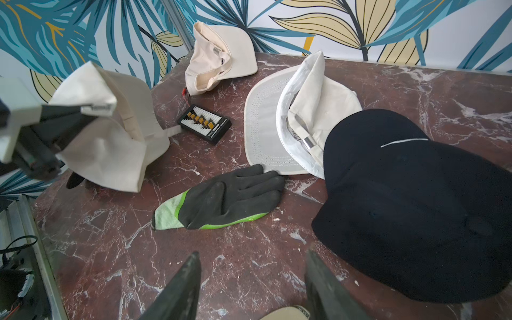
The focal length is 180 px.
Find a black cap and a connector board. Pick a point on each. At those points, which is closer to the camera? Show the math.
Black cap: pixel (401, 194), depth ≈ 16.3 cm
Connector board: pixel (204, 124), depth ≈ 43.9 cm
Depths: 16.3 < 43.9
Answer: black cap
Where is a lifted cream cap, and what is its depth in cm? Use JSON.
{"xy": [111, 143], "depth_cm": 32.5}
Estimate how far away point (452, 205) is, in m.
0.15
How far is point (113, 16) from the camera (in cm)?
56.3
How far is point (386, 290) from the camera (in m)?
0.21
